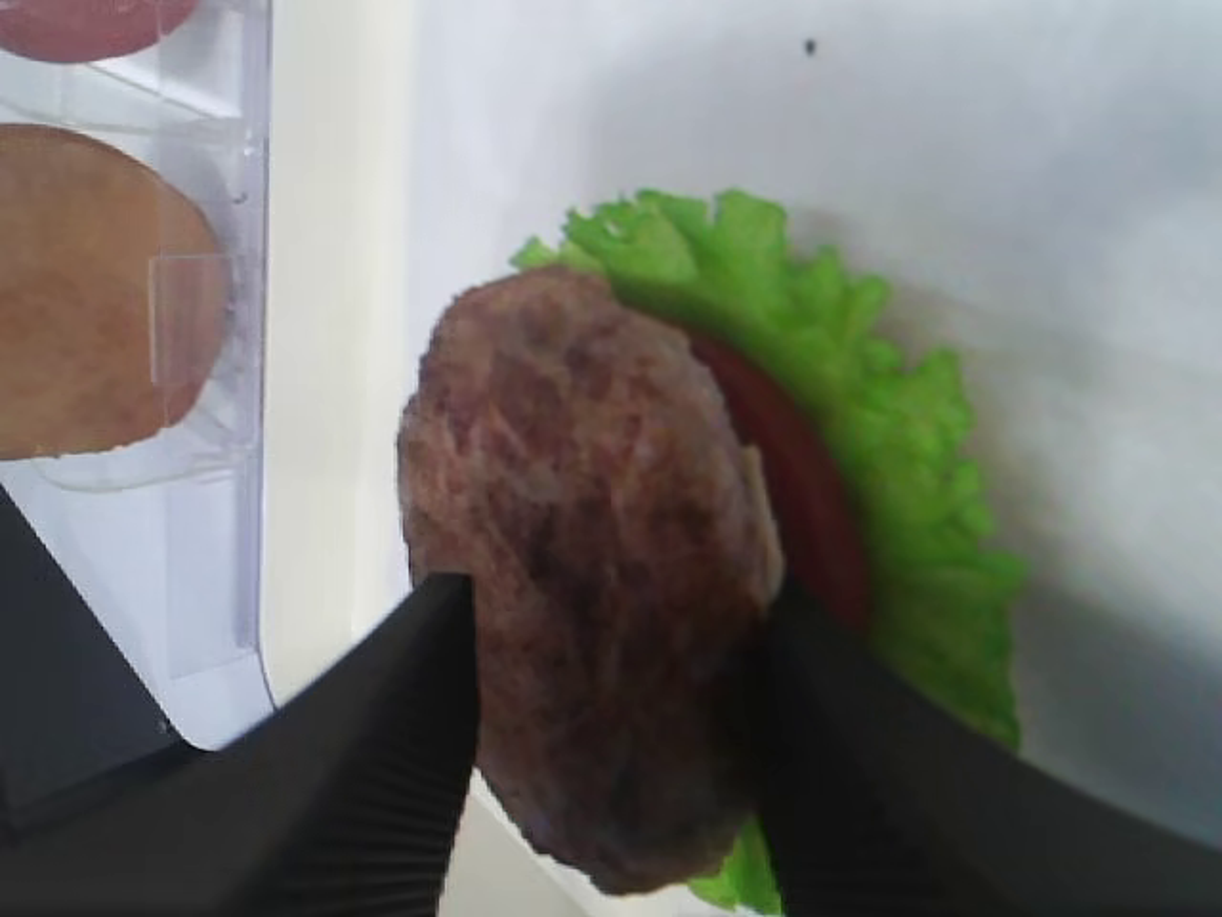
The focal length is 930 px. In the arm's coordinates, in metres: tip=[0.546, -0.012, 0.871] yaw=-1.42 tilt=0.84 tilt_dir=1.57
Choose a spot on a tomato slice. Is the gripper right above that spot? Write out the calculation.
Tomato slice: at (812, 507)
Where the gripper would land: (613, 620)
Offset right in the image ≈ 0.014 m
Offset up in the image ≈ 0.015 m
Image right, in the arm's axes = (cos(yaw), sin(yaw)) = (cos(-1.42), sin(-1.42)) = (0.150, -0.989)
Image up, in the arm's axes = (-sin(yaw), cos(yaw)) = (0.989, 0.150)
Move = offset right * image right + offset up * image up = 0.014 * (0.150, -0.989) + 0.015 * (0.989, 0.150) = (0.017, -0.012) m
New position = tip + move = (0.546, -0.012) + (0.017, -0.012) = (0.563, -0.024) m
Length of the move = sqrt(0.017^2 + (-0.012)^2) = 0.021 m
Lined up (within 0.02 m)? 0.021 >= 0.02, so no
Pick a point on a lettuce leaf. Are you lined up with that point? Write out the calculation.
Lettuce leaf: at (715, 268)
Where the gripper would land: (613, 620)
Offset right in the image ≈ -0.009 m (measured in the arm's xy plane; from this camera angle, the point appears right of the landing spot)
Offset up in the image ≈ 0.044 m
Image right, in the arm's axes = (cos(yaw), sin(yaw)) = (cos(-1.42), sin(-1.42)) = (0.150, -0.989)
Image up, in the arm's axes = (-sin(yaw), cos(yaw)) = (0.989, 0.150)
Move = offset right * image right + offset up * image up = -0.009 * (0.150, -0.989) + 0.044 * (0.989, 0.150) = (0.042, 0.016) m
New position = tip + move = (0.546, -0.012) + (0.042, 0.016) = (0.588, 0.004) m
Length of the move = sqrt(0.042^2 + 0.016^2) = 0.045 m
Lined up (within 0.02 m)? 0.045 >= 0.02, so no
